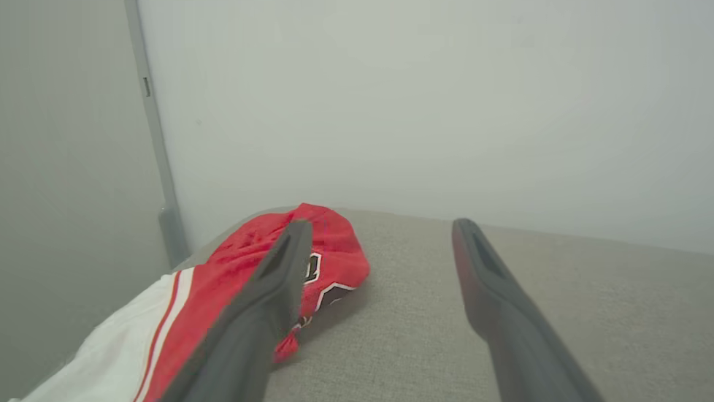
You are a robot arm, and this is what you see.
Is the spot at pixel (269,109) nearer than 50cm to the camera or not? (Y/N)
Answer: N
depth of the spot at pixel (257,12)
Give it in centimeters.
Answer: About 65.1cm
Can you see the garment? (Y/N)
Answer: Y
